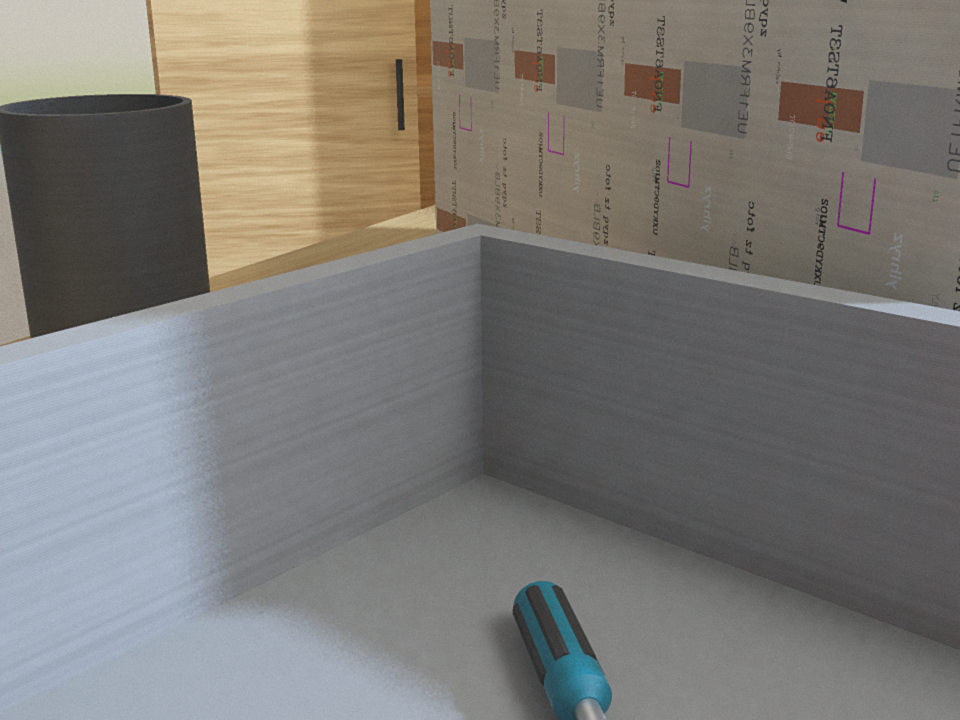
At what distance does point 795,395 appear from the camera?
251mm

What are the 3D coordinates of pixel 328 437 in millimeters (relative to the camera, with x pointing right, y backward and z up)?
(-38, -276, -19)

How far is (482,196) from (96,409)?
9.85 inches

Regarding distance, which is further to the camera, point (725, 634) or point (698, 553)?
point (698, 553)

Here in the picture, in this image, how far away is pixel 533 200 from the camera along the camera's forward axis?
1.357ft

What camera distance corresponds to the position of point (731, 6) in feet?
0.99

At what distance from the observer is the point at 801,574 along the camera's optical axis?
0.26 m

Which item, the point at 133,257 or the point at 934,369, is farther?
the point at 133,257

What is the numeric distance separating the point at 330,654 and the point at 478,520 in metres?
0.07

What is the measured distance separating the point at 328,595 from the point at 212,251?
1.62 metres

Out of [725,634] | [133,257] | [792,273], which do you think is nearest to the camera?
[725,634]

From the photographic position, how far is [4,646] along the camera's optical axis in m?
0.22

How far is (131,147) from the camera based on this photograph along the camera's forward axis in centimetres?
37.9

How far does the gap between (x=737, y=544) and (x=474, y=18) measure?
24.7cm

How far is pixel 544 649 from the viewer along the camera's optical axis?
225 millimetres

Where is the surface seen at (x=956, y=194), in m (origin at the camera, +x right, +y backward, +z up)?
(0.106, -0.246, 0.037)

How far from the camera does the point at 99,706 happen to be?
0.23m
